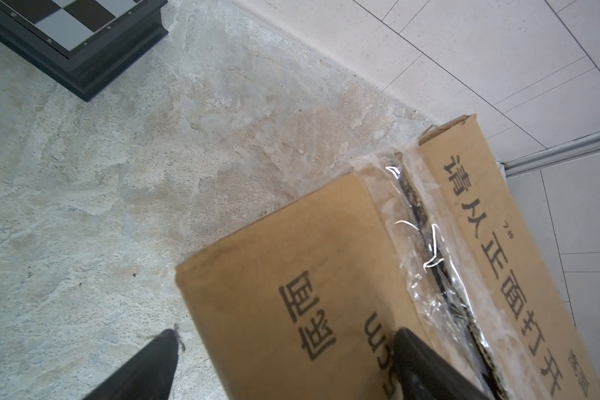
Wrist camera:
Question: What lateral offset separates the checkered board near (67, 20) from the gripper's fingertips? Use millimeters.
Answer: left: 183 millimeters

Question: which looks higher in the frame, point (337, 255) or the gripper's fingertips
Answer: point (337, 255)

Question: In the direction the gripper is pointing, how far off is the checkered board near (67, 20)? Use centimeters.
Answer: approximately 18.3 centimeters

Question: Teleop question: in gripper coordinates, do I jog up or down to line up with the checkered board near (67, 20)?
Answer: up

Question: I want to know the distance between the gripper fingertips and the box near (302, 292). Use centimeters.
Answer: approximately 2.8 centimeters

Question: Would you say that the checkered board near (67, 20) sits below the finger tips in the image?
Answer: no

